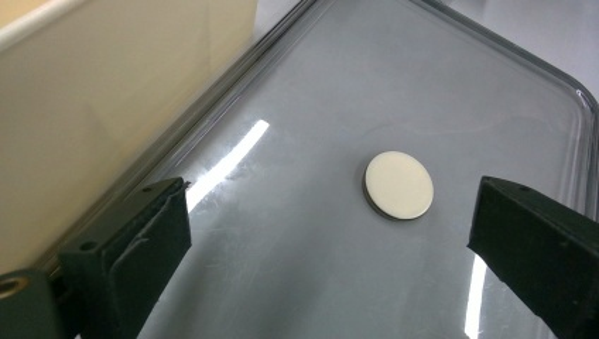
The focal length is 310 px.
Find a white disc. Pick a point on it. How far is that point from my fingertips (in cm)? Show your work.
Where the fingertips would meet: at (325, 190), depth ≈ 11.4 cm
White disc: at (397, 181), depth ≈ 15.0 cm
Forward = object depth - fingertip depth = 15.0 - 11.4 = 3.6 cm
Right of the fingertips ≈ 3.8 cm
Down from the fingertips ≈ -0.2 cm
Total distance = √(forward² + right² + down²) = √(3.6² + 3.8² + (-0.2)²) = 5.2 cm
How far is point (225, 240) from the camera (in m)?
0.127
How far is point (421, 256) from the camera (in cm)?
14.1
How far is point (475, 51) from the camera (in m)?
0.209
